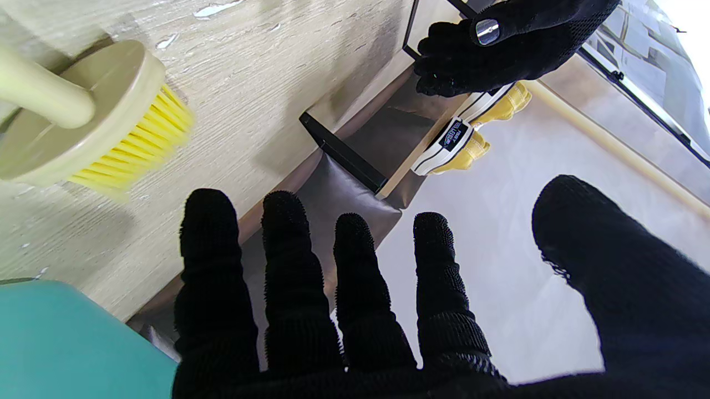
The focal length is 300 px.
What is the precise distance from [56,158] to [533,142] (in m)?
0.937

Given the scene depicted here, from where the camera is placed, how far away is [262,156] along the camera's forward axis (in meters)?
0.417

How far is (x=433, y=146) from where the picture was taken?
419 millimetres

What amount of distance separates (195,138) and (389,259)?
0.413 metres

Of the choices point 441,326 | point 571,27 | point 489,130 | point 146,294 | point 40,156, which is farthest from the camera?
point 489,130

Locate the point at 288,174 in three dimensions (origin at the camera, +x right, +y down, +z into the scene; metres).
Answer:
(-0.139, -0.042, 0.572)

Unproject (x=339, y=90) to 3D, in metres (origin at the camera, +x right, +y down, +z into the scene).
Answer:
(-0.038, -0.178, 0.506)

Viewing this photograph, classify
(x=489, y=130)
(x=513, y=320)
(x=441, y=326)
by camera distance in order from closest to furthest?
(x=441, y=326) → (x=513, y=320) → (x=489, y=130)

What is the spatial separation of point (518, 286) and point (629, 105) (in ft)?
2.984

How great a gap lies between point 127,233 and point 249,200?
8.71 inches

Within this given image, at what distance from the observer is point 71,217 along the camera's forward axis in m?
0.204

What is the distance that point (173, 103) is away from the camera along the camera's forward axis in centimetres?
18.7

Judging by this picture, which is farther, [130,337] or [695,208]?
[695,208]

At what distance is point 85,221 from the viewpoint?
21.8cm

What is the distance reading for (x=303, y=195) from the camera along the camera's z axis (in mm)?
583

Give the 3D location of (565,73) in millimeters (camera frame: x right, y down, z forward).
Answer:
(695, -423, 1031)

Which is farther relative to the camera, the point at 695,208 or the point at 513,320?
the point at 695,208

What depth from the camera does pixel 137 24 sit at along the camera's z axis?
15.4cm

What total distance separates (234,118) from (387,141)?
0.434 meters

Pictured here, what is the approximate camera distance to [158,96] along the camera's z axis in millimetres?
173

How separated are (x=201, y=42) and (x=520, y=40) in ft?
0.751

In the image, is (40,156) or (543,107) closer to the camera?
(40,156)

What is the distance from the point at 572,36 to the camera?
0.712 feet
